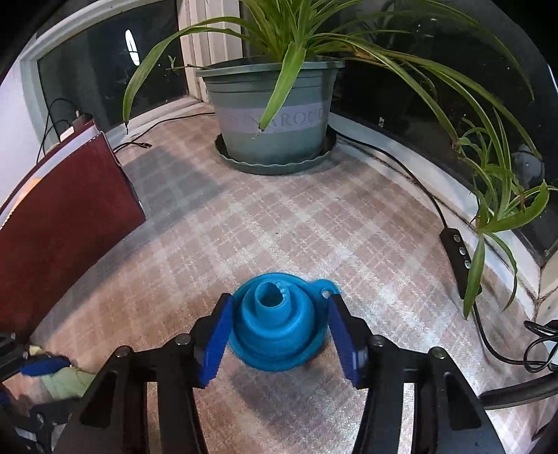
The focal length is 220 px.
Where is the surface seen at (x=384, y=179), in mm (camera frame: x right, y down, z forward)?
(116, -70, 212)

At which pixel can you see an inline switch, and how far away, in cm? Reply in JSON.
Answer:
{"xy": [460, 255], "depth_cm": 13.6}

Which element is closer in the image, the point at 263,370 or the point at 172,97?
the point at 263,370

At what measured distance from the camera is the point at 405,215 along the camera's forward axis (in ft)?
0.584

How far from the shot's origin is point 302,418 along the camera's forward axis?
88 mm

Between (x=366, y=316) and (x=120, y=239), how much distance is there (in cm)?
22.0

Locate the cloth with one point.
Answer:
[66, 381]

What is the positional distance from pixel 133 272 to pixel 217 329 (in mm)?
114

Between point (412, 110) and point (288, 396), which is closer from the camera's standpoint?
point (288, 396)

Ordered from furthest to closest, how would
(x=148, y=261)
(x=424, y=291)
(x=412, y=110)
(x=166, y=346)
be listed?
(x=412, y=110) > (x=148, y=261) > (x=424, y=291) > (x=166, y=346)

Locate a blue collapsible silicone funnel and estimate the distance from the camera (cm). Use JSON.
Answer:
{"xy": [279, 328], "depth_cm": 10.2}

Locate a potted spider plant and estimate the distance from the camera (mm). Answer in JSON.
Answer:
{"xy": [272, 115], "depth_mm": 106}

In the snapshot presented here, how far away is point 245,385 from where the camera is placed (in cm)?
10.1

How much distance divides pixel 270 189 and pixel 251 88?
0.097 metres

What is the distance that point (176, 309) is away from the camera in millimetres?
130

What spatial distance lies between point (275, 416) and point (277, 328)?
0.176 feet

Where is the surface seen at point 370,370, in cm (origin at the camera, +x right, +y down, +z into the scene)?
(3.3, 4.6, 6.3)

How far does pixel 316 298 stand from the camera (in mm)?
123

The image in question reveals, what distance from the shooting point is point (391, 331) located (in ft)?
0.381

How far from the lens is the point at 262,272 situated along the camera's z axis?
0.482 ft

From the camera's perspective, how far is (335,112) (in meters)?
0.272
